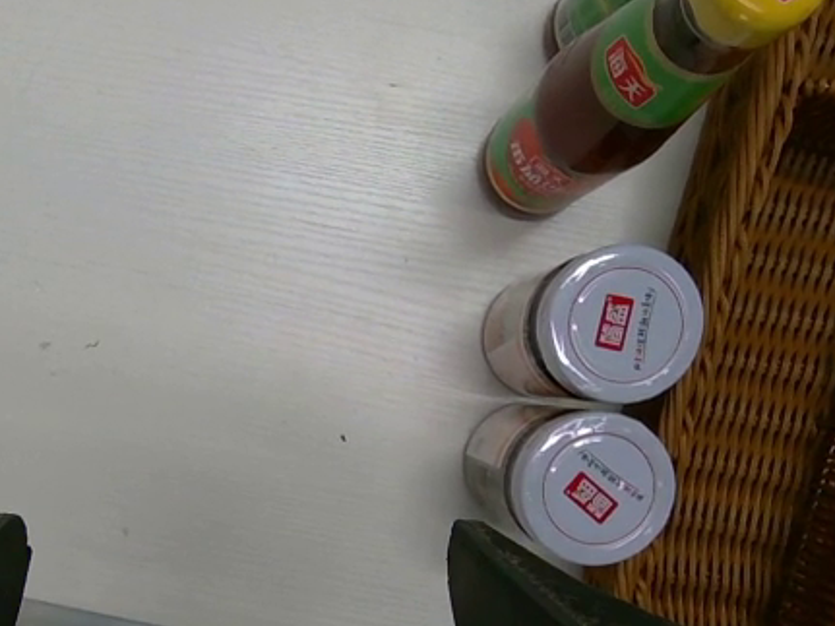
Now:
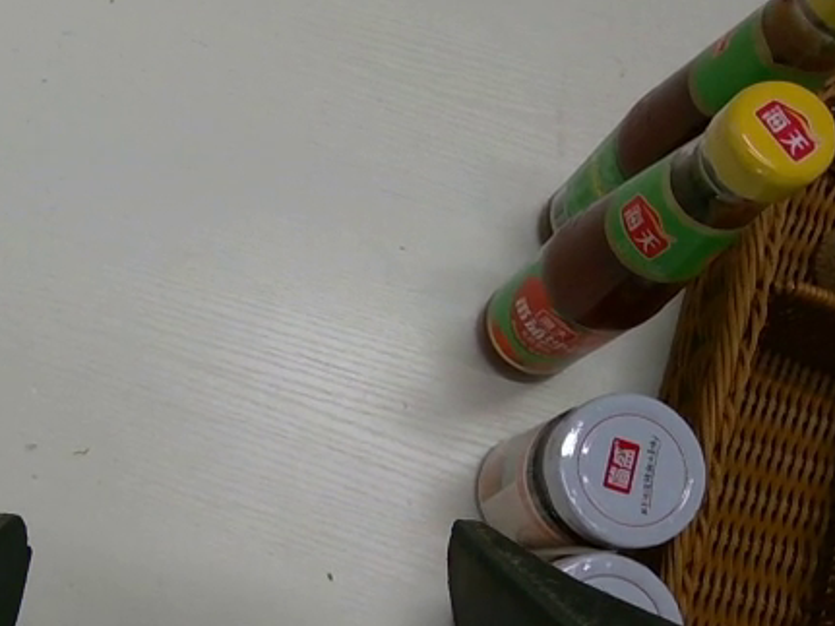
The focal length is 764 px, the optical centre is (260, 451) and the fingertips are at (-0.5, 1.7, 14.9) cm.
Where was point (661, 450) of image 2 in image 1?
[656, 302]
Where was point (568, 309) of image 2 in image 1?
[561, 156]
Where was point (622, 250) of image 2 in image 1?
[608, 99]
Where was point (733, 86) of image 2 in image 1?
out of view
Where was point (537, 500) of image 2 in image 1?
[534, 360]
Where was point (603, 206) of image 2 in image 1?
[591, 41]
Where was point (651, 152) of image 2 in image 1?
out of view
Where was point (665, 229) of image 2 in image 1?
[649, 77]
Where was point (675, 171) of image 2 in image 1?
[659, 9]
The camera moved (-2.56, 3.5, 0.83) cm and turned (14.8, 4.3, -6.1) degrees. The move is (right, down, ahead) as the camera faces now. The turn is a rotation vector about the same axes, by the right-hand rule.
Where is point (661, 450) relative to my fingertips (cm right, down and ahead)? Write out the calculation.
Match in image 1: (656, 302)
Lens distortion: small
Without the rotation = (656, 302) rotated by (-14.8, -4.3, 6.1) degrees = (585, 541)
Disparity in y = 541 - 450 = 91 px
Pixels from centre = 541 - 451 = 90 px
Depth = (focal length × move down - pixels from centre × move ahead) / disparity = (764 × 3.5 - 90 × 0.83) / 91 = (2674 - 74.7) / 91 = 2599.3 / 91 = 28.6 cm
Right of the camera ≈ 15.2 cm
Down from the camera ≈ 0.0 cm
From the fingertips = (right, down, depth) - fingertips = (15.2, 0.0, 28.6) - (-0.5, 1.7, 14.9) = (15.7, -1.7, 13.7) cm
Would closing now pinch that exact spot? no
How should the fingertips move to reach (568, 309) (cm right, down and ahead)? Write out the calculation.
Match in image 1: (561, 156)
Lens distortion: small
Without the rotation = (561, 156) rotated by (-14.8, -4.3, 6.1) degrees = (499, 398)
Disparity in y = 398 - 309 = 89 px
Pixels from centre = 398 - 451 = -53 px
Depth = (focal length × move down - pixels from centre × move ahead) / disparity = (764 × 3.5 - (-53) × 0.83) / 89 = (2674 - (-43.99)) / 89 = 2717.99 / 89 = 30.5 cm
Right of the camera ≈ 12.4 cm
Down from the camera ≈ -5.7 cm
From the fingertips = (right, down, depth) - fingertips = (12.4, -5.7, 30.5) - (-0.5, 1.7, 14.9) = (12.9, -7.4, 15.6) cm
Would closing now pinch that exact spot? no
